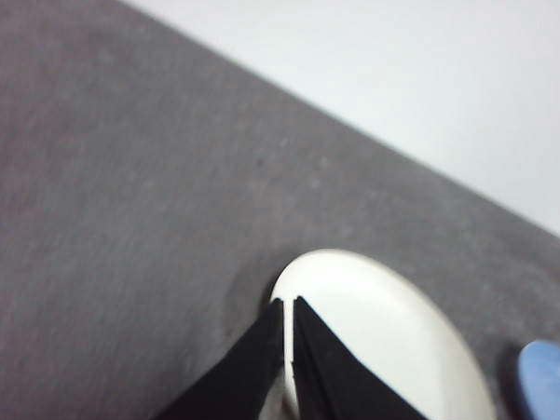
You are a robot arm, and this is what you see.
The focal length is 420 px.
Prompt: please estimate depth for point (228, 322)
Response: Estimated at 303 mm.

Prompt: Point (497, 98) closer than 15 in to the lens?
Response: no

